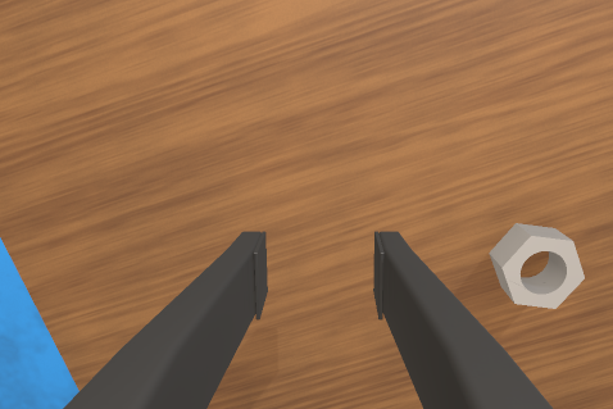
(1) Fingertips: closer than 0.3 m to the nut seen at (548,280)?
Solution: yes
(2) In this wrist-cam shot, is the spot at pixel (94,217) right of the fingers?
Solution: no
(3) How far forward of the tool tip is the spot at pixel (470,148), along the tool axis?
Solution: The spot at pixel (470,148): 4.4 cm.
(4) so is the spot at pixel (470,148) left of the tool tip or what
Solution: no
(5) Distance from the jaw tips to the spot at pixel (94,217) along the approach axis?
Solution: Looks like 4.2 cm.
